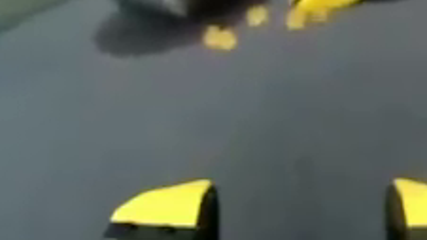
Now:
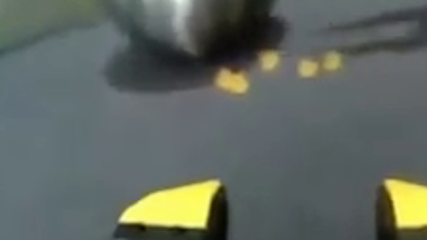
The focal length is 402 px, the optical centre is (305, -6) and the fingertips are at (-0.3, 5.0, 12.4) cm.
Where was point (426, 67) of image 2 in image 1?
[413, 16]
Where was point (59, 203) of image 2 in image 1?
[56, 178]
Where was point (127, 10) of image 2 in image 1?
out of view
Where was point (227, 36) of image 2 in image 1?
out of view
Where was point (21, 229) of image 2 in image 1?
[21, 209]
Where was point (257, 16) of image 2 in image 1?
out of view
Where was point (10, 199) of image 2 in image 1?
[8, 179]
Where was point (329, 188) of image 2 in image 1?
[321, 143]
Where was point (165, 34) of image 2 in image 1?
out of view
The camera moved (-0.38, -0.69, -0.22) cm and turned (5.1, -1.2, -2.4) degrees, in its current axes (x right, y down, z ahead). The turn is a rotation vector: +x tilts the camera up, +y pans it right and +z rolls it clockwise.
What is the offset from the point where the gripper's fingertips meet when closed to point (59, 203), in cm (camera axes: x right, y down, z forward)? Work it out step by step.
Same point in image 1: (56, 178)
Lens distortion: too large to triangulate
Estimated depth ≈ 19.2 cm
Right of the camera ≈ -15.4 cm
Down from the camera ≈ 13.1 cm
From the fingertips = (right, down, depth) - fingertips = (-15.4, 13.1, 19.2) - (-0.3, 5.0, 12.4) = (-15.1, 8.1, 6.8) cm
Between the fingers? no
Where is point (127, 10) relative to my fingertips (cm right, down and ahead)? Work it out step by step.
Same point in image 1: out of view, so can't triangulate
Estimated depth ≈ 33.4 cm
Right of the camera ≈ -15.9 cm
Down from the camera ≈ 1.4 cm
From the fingertips = (right, down, depth) - fingertips = (-15.9, 1.4, 33.4) - (-0.3, 5.0, 12.4) = (-15.6, -3.6, 21.0) cm
Between the fingers? no
